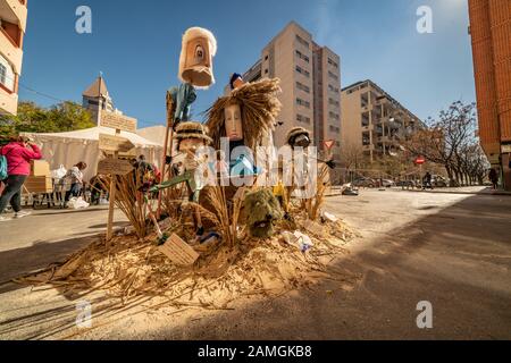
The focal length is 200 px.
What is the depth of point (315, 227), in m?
2.151
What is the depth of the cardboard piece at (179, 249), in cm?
147.0
